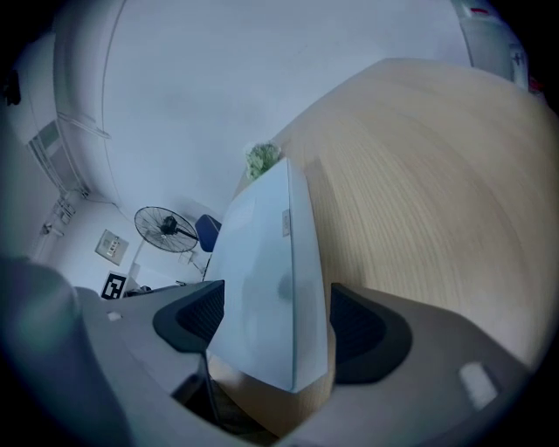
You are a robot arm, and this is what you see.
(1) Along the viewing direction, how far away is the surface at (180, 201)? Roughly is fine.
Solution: Approximately 1241 millimeters
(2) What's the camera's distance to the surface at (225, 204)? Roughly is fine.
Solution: Approximately 1233 millimeters
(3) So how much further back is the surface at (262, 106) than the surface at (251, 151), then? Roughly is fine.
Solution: Approximately 98 millimeters
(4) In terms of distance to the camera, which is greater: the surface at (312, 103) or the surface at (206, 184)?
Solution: The surface at (206, 184)
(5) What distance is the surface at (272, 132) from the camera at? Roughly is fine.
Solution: Approximately 661 millimeters
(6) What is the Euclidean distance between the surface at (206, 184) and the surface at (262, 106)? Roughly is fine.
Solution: Approximately 769 millimeters
